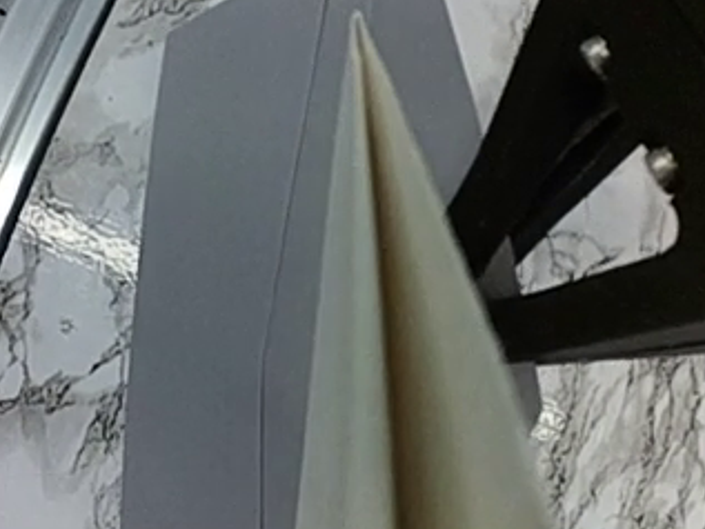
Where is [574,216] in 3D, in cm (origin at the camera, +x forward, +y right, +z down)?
(34.0, 10.1, -2.1)

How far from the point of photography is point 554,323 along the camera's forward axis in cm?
11.4

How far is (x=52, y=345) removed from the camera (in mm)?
301

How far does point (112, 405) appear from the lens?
0.30 metres

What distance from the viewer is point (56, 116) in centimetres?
30.4

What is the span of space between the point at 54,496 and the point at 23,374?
54 millimetres

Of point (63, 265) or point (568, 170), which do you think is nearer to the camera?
point (568, 170)

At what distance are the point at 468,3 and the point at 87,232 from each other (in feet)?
0.64

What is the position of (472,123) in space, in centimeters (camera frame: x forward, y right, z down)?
(14.4, 2.3, -2.7)

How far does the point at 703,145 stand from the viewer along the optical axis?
0.295 feet

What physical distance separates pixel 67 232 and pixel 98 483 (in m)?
0.11

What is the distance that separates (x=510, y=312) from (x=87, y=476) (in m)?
0.24

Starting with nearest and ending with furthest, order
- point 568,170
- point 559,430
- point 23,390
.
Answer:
1. point 568,170
2. point 23,390
3. point 559,430

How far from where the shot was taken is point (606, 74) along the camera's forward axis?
0.10 meters

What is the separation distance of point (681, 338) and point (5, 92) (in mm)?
290

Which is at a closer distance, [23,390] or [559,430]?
[23,390]

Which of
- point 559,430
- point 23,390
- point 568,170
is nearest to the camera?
point 568,170

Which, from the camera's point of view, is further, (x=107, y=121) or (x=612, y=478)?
(x=612, y=478)

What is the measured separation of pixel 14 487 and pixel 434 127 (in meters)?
0.25

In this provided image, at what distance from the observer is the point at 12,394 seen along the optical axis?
0.975 feet

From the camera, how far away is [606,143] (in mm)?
130

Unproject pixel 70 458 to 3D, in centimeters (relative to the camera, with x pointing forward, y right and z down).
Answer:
(30.1, -11.8, 8.2)

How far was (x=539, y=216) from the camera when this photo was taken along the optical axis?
135 millimetres
